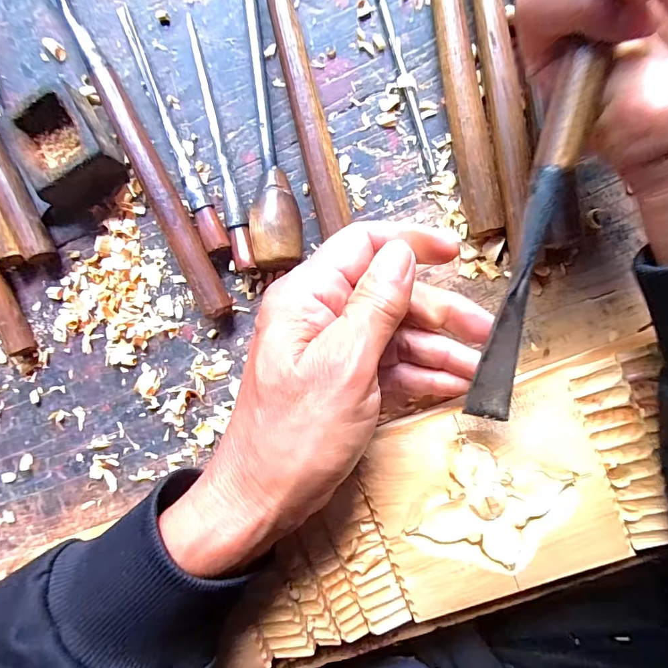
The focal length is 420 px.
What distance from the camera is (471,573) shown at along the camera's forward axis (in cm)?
22.0

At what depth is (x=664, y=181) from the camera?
153 millimetres

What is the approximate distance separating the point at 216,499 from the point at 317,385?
0.060 meters

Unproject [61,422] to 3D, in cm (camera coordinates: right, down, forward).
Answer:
(-16.8, 5.5, 25.7)

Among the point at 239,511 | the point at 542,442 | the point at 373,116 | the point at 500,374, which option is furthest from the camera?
the point at 373,116

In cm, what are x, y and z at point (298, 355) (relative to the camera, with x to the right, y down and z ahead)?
(-1.3, 0.8, 15.7)

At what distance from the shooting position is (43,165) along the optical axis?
22.6cm

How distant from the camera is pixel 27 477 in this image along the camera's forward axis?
0.858 feet

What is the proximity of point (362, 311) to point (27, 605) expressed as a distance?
0.178 meters

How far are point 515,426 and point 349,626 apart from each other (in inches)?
5.51

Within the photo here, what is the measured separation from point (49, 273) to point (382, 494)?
23.6 cm

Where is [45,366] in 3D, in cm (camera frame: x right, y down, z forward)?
(-17.8, 2.0, 25.7)

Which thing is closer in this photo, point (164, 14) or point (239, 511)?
point (239, 511)

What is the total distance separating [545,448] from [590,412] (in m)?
0.029

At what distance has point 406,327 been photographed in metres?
0.214

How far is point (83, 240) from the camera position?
25.3cm

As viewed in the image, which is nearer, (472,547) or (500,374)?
(500,374)

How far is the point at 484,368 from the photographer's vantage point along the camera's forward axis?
0.179 meters

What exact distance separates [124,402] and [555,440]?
0.243 m

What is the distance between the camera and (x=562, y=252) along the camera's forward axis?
21.9 centimetres

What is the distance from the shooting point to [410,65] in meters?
0.231

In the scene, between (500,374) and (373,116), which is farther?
(373,116)

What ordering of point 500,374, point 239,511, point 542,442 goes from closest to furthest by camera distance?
point 239,511 → point 500,374 → point 542,442
